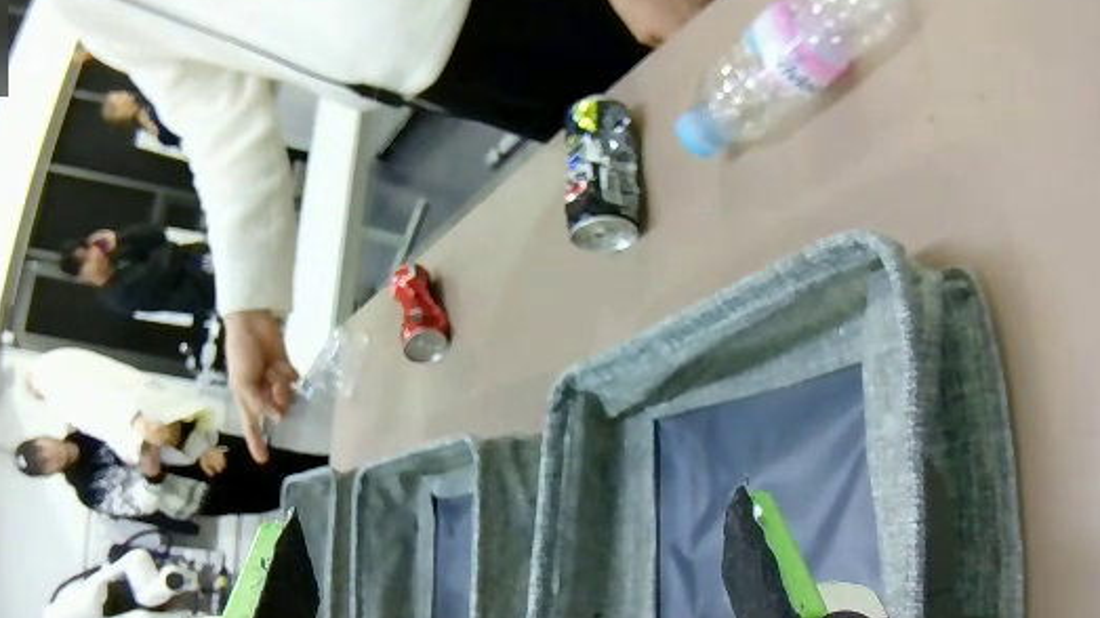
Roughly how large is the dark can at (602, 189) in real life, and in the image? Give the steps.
True size ≈ 11.9 cm
Opposite edges: (602, 97), (602, 251)
Size in pixels = 251 − 97 = 154 px
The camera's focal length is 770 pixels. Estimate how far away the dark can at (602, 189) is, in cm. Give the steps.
Depth = focal length × true size ÷ size in pixels = 770 × 11.9 ÷ 154 = 59.5 cm
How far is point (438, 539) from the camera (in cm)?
77.9
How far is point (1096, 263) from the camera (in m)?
0.25
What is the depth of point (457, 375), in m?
0.82
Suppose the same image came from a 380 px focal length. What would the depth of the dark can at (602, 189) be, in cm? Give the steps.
Depth = focal length × true size ÷ size in pixels = 380 × 11.9 ÷ 154 = 29.4 cm
